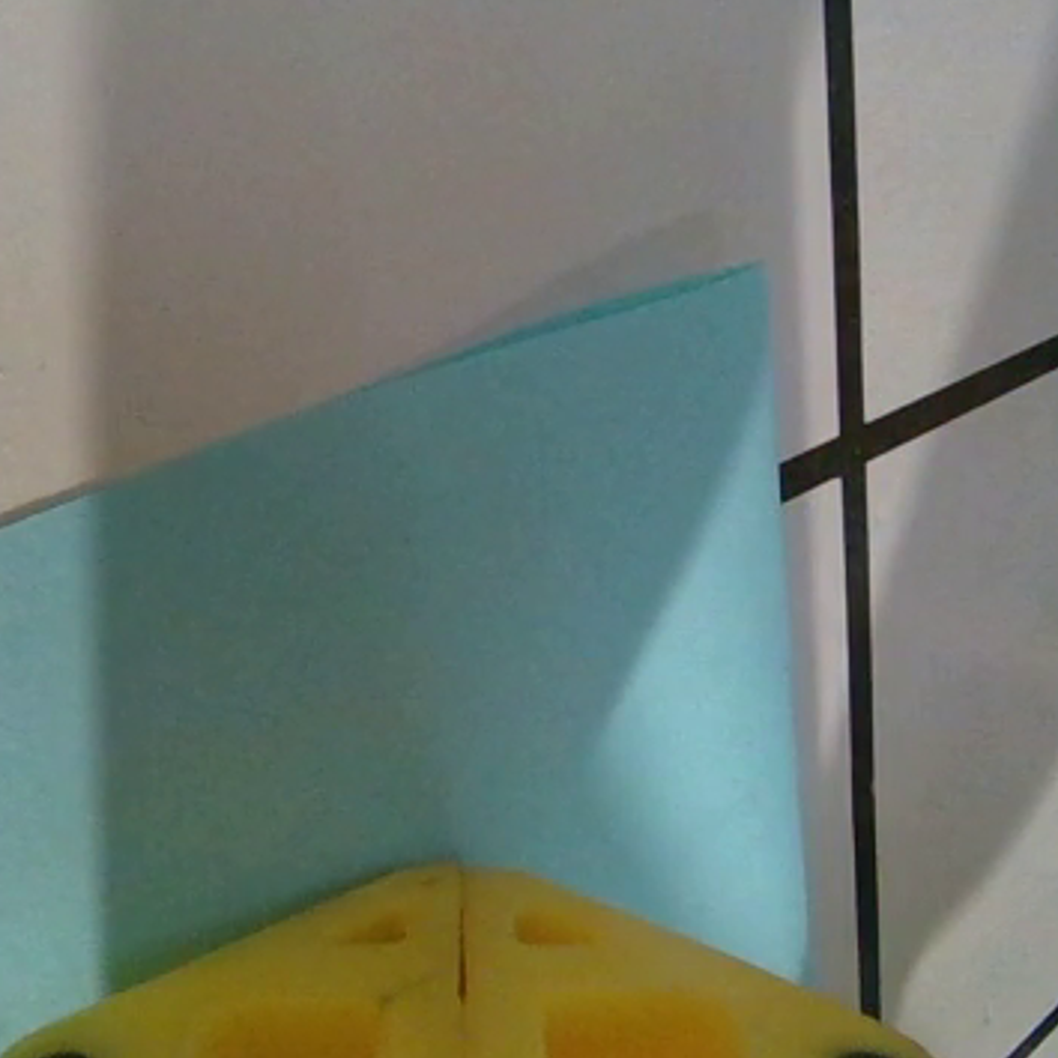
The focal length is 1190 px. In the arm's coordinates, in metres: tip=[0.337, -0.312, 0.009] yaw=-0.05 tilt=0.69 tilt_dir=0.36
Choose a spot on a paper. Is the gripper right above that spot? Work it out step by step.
Paper: pixel (375, 626)
Spot straight below the gripper: (441, 924)
Gap right in the image ≈ -0.006 m
Gap up in the image ≈ 0.027 m
Image right, in the arm's axes = (cos(yaw), sin(yaw)) = (cos(-0.05), sin(-0.05)) = (0.999, -0.050)
Image up, in the arm's axes = (-sin(yaw), cos(yaw)) = (0.050, 0.999)
Move = gap right × image right + gap up × image up = -0.006 × (0.999, -0.050) + 0.027 × (0.050, 0.999) = (-0.005, 0.027) m
Target = tip + move = (0.337, -0.312) + (-0.005, 0.027) = (0.332, -0.285) m
Length of the move = √((-0.005)² + 0.027²) = 0.027 m
Lined up (within 0.02 m)? 0.027 ≥ 0.02, so no
